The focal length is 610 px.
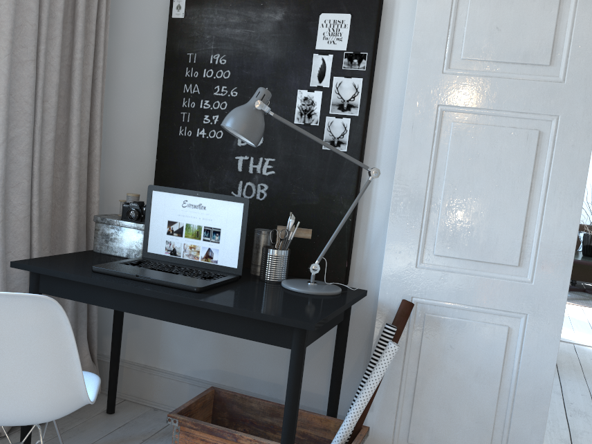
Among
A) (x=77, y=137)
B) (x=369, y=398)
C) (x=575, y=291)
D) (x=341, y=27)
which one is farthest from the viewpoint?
(x=575, y=291)

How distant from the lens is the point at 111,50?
115 inches

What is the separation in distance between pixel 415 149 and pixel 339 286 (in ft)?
1.98

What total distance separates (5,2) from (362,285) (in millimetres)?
1724

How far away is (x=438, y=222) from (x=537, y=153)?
16.5 inches

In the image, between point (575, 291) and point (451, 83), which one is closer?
point (451, 83)

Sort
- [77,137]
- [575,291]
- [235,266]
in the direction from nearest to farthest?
[235,266] < [77,137] < [575,291]

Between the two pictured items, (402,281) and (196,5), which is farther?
(196,5)

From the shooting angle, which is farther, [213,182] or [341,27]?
[213,182]

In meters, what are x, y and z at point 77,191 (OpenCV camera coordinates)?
(-0.94, -0.13, 2.65)

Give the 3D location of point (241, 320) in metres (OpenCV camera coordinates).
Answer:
(-0.17, 0.31, 1.94)

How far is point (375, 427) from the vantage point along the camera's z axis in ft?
7.81

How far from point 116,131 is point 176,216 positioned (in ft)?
2.55

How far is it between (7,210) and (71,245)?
33 cm

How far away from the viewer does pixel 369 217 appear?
2.52 meters

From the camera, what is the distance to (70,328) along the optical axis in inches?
63.8

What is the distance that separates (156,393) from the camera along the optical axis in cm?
290

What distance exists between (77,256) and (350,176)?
114cm

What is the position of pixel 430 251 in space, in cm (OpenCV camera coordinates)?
(50, 11, 230)

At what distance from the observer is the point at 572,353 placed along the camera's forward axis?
187 inches

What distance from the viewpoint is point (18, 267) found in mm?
2175

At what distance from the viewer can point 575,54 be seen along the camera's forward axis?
84.6 inches

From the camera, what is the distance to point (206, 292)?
205 cm
